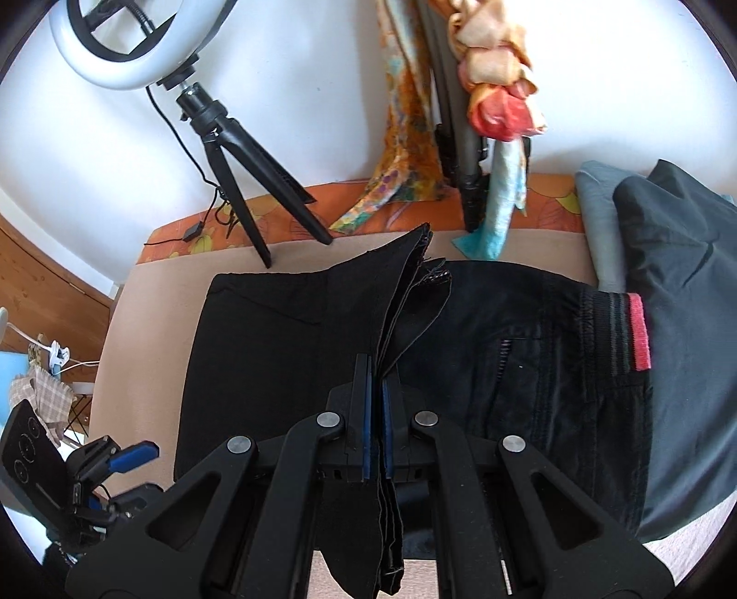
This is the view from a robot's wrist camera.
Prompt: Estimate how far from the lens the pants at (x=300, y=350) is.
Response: Around 239 millimetres.

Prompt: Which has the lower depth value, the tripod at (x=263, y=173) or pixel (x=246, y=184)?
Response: That's the tripod at (x=263, y=173).

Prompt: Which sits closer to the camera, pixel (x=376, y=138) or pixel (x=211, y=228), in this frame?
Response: That would be pixel (x=376, y=138).

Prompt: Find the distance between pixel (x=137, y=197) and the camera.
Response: Roughly 417 millimetres from the viewpoint.

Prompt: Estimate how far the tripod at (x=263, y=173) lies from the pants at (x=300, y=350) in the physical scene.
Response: About 159 millimetres.

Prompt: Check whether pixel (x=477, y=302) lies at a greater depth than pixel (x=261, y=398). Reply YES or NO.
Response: NO

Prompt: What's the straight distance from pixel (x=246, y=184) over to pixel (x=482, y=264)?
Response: I get 346 millimetres.

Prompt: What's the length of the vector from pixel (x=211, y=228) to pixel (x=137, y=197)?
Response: roughly 242 millimetres

